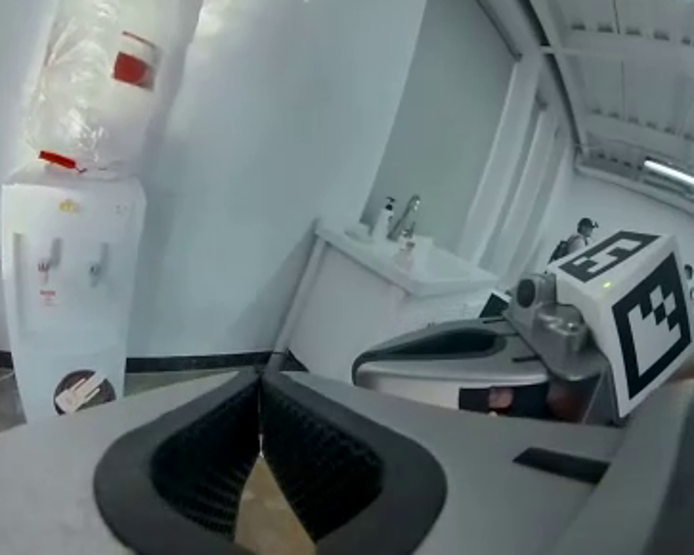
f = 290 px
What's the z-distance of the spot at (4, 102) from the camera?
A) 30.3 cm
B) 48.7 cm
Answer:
A
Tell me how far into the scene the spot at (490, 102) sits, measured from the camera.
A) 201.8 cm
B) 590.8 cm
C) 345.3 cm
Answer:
A
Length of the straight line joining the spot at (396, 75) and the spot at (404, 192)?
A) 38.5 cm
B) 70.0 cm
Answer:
B
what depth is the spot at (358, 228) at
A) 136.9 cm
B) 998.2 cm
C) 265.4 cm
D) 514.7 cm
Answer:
A
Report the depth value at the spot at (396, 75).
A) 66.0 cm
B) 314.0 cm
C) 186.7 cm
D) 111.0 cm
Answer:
D
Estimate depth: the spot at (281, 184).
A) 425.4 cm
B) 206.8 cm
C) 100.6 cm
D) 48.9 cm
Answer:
C
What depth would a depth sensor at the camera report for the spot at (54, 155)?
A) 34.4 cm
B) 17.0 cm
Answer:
A
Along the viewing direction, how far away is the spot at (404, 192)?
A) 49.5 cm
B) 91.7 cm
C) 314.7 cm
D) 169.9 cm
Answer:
D
